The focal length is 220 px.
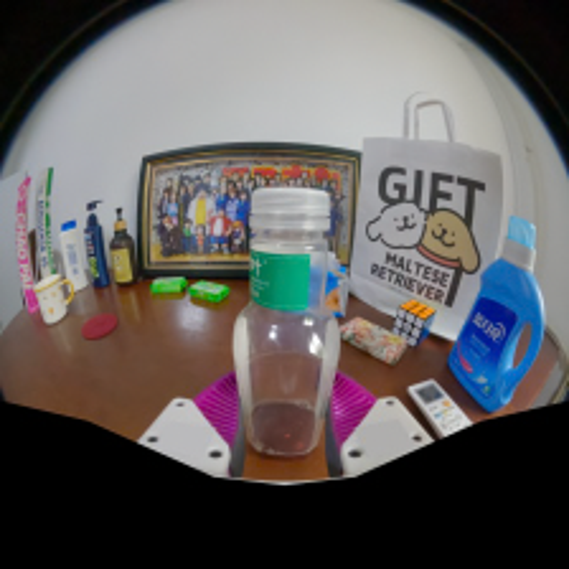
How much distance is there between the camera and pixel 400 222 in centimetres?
35.0

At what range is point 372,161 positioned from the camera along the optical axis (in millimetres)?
366

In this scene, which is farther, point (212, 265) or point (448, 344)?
point (212, 265)

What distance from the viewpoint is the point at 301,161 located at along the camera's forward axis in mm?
492

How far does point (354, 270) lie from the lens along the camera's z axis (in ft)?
1.505

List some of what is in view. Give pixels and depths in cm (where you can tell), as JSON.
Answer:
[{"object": "brown wooden table", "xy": [128, 369], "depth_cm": 22.6}, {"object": "blue detergent bottle", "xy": [501, 326]}, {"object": "clear plastic bottle", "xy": [285, 318]}, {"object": "remote", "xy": [438, 402], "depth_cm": 17.7}]

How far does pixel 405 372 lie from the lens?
0.841ft

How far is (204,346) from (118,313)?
22.7cm

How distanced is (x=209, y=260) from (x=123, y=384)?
1.239 feet

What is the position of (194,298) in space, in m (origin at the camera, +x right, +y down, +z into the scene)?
(-0.190, 0.032, 0.434)

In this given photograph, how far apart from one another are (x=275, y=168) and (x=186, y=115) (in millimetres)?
363

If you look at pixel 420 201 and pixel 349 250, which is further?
pixel 349 250

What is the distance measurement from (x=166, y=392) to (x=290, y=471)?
16.3 centimetres

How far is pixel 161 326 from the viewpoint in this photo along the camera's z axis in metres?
0.331

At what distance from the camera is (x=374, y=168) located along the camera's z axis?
368 mm

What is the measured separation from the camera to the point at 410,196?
0.323m

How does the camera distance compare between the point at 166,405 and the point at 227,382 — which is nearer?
the point at 227,382

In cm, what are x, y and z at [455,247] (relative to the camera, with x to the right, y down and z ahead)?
(27.0, -5.6, 27.0)
